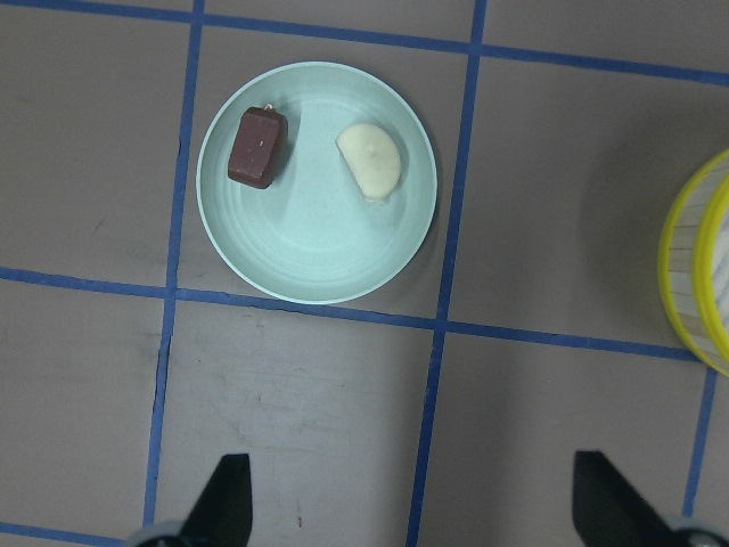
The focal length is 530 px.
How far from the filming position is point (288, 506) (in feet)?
1.568

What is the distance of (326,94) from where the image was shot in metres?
0.451

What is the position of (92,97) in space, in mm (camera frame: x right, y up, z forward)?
(-243, 154, 462)

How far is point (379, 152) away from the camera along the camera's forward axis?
1.378ft

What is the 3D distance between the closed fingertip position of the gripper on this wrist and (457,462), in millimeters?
338

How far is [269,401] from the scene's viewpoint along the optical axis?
0.473 metres

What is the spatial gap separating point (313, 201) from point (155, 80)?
175 mm

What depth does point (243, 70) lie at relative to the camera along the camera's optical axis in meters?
0.458

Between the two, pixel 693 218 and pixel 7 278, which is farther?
pixel 7 278

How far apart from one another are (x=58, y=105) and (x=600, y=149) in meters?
0.476

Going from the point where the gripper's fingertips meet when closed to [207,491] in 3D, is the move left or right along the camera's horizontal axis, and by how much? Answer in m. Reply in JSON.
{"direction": "left", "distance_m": 0.050}

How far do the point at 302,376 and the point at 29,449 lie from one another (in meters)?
0.261

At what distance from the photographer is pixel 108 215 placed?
0.468 m

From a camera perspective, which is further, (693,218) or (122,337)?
(122,337)

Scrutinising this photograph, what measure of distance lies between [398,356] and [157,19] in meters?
0.362

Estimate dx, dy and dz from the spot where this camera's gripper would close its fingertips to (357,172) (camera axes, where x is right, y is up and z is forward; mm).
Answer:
(-22, 139, 262)

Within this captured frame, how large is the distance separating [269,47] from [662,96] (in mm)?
341

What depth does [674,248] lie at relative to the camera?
1.394 ft

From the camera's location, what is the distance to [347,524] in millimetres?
477

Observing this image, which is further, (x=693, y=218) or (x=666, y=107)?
(x=666, y=107)

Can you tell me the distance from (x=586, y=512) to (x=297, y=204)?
36.4cm

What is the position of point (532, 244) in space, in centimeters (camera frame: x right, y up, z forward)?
(14.2, 2.5, 46.0)

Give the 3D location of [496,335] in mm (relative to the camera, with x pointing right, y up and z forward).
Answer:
(112, -56, 465)

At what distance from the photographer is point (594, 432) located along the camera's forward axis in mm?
467

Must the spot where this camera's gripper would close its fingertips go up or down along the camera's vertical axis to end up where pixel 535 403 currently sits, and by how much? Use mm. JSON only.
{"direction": "down", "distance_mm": 58}
